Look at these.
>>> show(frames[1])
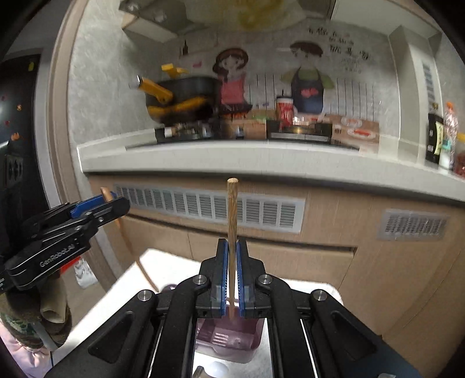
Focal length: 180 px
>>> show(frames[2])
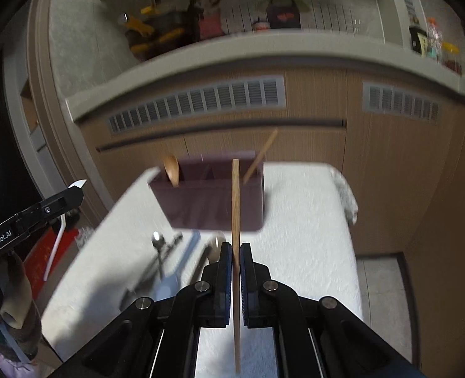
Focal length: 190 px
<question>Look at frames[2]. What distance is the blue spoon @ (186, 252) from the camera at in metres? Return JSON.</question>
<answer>{"answer_m": 0.297}</answer>
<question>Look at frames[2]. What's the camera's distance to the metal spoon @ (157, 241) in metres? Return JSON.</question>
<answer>{"answer_m": 0.325}</answer>
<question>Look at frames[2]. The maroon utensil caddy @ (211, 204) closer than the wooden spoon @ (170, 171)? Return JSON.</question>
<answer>{"answer": true}</answer>
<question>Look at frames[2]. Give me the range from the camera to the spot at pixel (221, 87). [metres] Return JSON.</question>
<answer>{"answer_m": 0.422}</answer>
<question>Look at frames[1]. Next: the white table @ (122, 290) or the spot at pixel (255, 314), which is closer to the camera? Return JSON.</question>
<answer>{"answer": "spot at pixel (255, 314)"}</answer>
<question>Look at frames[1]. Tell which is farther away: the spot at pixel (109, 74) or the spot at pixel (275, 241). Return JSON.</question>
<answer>{"answer": "spot at pixel (109, 74)"}</answer>
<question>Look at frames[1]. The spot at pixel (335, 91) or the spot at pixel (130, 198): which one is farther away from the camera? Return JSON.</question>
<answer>{"answer": "spot at pixel (335, 91)"}</answer>
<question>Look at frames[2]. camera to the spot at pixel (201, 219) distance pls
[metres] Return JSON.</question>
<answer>{"answer_m": 0.317}</answer>
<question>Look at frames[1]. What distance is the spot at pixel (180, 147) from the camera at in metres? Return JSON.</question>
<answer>{"answer_m": 0.355}</answer>
